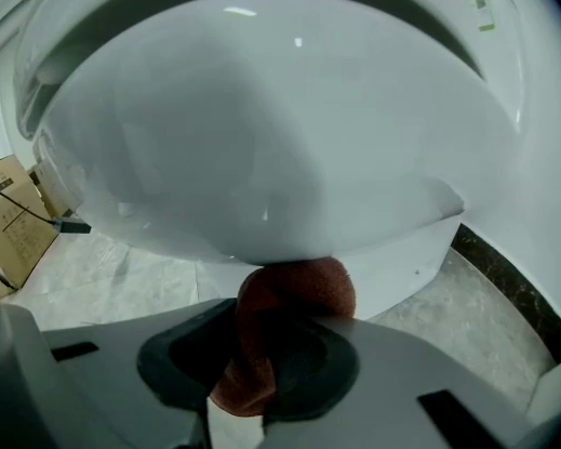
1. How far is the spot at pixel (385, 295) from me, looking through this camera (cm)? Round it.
About 32 cm.
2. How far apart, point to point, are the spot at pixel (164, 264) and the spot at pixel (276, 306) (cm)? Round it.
About 52 cm.
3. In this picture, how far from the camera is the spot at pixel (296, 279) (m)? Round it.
About 0.09 m.
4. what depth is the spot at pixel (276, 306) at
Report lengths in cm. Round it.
About 9 cm.
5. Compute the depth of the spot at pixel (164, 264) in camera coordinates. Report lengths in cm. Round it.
About 44 cm.
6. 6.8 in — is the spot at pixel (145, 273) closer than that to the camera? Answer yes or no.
No.
